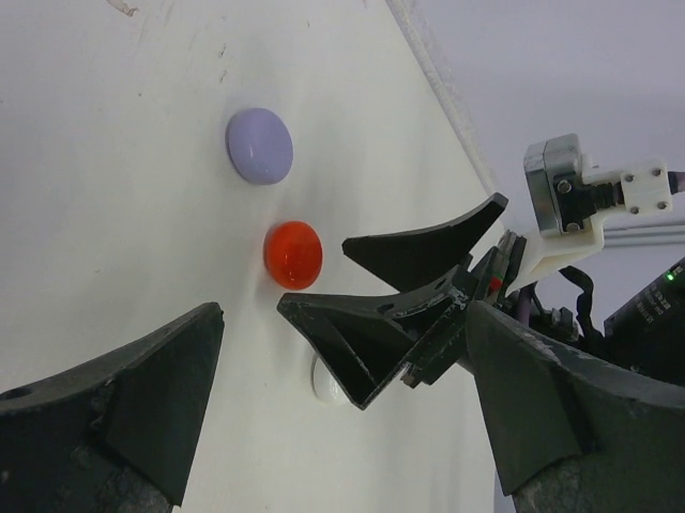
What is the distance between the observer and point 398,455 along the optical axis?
44.1 centimetres

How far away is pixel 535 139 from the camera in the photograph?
2.148 feet

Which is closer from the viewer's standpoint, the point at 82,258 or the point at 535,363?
the point at 535,363

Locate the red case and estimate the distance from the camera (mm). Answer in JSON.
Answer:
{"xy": [292, 252], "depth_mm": 289}

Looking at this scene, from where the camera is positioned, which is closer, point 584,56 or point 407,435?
point 407,435

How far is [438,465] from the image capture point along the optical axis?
53.5cm

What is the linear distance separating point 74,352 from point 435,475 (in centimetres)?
47.4

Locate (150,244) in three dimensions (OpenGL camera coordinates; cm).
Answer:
(-10.3, 0.6, -21.5)

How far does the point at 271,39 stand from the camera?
30.1 cm

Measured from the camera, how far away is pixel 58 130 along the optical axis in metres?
0.18

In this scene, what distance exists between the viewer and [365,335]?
0.23m

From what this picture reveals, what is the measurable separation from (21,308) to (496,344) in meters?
0.18

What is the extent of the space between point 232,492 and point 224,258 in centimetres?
14.3

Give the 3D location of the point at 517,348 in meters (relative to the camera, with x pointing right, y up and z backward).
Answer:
(0.042, -0.023, -0.104)

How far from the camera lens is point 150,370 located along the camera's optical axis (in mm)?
93

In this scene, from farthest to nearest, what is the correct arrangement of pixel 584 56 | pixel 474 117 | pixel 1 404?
pixel 474 117 > pixel 584 56 > pixel 1 404

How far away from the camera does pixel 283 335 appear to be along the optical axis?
0.30 m

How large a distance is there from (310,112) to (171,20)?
128mm
